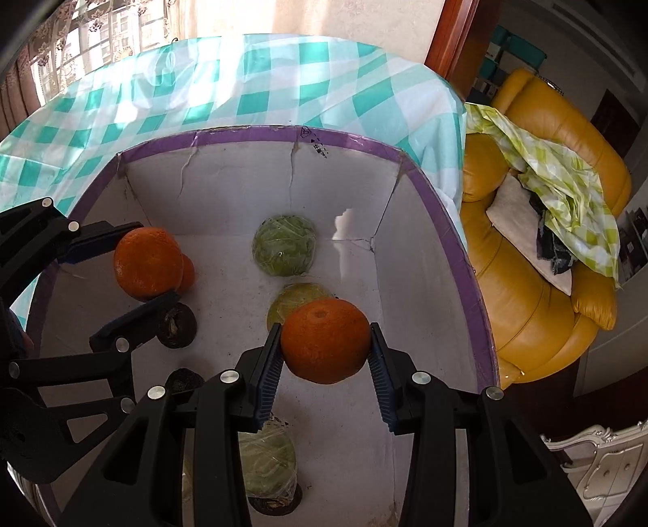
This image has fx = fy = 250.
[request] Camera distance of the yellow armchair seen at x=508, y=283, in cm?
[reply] 58.2 cm
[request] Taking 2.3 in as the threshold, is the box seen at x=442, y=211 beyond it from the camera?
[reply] yes
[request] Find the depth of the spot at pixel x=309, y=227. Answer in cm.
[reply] 22.5 cm
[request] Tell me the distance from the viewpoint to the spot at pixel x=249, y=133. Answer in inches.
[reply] 6.4 in
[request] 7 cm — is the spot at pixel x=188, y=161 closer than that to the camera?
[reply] no
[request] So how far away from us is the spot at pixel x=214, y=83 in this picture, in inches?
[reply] 14.3 in
